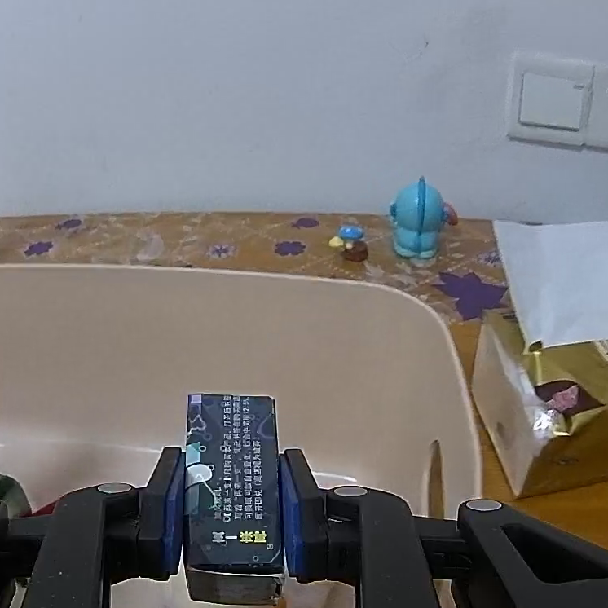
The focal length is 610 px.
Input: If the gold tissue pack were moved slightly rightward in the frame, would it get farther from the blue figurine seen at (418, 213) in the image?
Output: yes
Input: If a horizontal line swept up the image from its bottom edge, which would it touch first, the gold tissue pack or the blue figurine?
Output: the gold tissue pack
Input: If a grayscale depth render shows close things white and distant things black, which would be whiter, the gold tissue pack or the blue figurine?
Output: the gold tissue pack
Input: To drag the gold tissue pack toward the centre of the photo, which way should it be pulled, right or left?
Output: left
